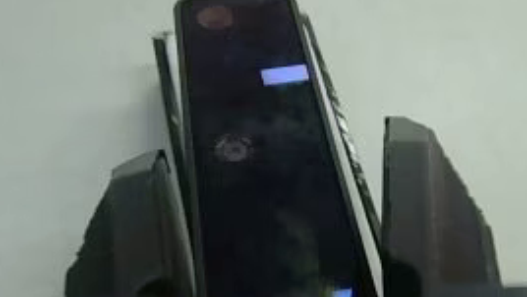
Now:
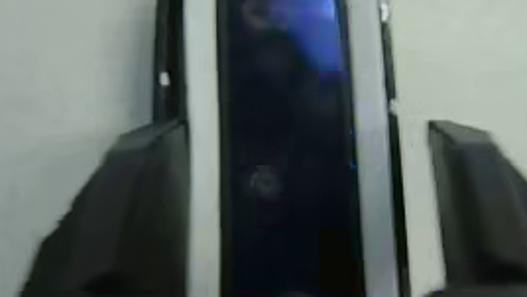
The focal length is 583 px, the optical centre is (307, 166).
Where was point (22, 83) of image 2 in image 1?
[62, 169]
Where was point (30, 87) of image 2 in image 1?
[68, 171]
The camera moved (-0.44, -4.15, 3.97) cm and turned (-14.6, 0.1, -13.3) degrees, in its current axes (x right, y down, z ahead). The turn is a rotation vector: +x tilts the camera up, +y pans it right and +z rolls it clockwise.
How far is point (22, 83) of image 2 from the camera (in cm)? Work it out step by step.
Match in image 1: (62, 169)
Lens distortion: small
With the camera's turn undone = (62, 169) rotated by (14.6, -0.1, 13.3) degrees = (74, -42)
Parallax in y = -42 - 83 = -125 px
Pixels from centre = -42 - 166 = -208 px
Depth = (focal length * move down - pixels from centre * move ahead) / parallax = (583 * (-4.15) - (-208) * 3.97) / (-125) = (-2419.45 - (-825.76)) / (-125) = -1593.69 / (-125) = 12.7 cm
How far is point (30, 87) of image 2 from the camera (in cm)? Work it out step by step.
Match in image 1: (68, 171)
Lens distortion: small
With the camera's turn undone = (68, 171) rotated by (14.6, -0.1, 13.3) degrees = (80, -38)
Parallax in y = -38 - 87 = -125 px
Pixels from centre = -38 - 166 = -204 px
Depth = (focal length * move down - pixels from centre * move ahead) / parallax = (583 * (-4.15) - (-204) * 3.97) / (-125) = (-2419.45 - (-809.88)) / (-125) = -1609.57 / (-125) = 12.9 cm
